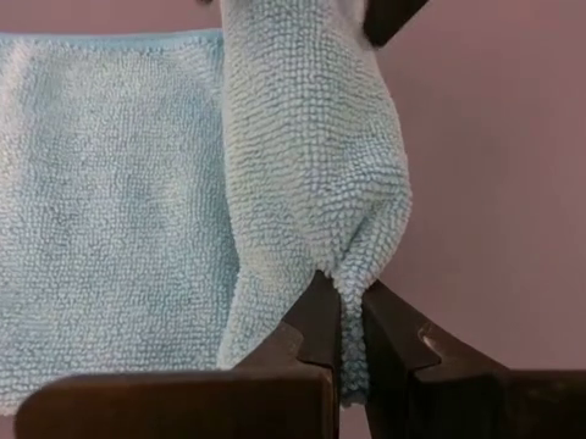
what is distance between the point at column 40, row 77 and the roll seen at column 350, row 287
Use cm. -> Around 14.9 centimeters.
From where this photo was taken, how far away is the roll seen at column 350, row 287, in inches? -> Around 3.6 inches.
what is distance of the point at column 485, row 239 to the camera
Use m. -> Around 0.159 meters.
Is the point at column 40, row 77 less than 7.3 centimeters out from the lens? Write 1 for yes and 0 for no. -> 0
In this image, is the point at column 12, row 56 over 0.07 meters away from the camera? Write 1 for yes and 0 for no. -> 1
